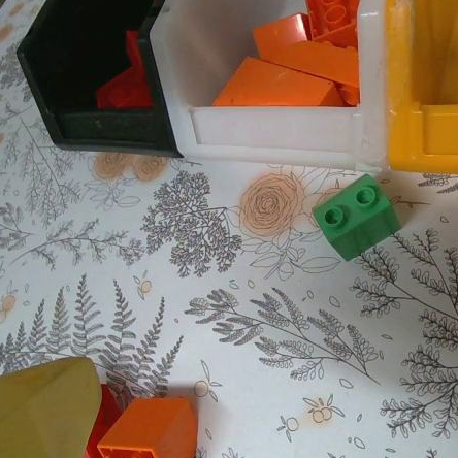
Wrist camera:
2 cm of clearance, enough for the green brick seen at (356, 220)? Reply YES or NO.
NO

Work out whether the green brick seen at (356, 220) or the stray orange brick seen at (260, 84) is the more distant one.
the stray orange brick

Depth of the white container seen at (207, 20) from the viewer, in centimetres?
approx. 22.3 cm

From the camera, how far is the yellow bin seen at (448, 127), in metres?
approx. 0.159 m

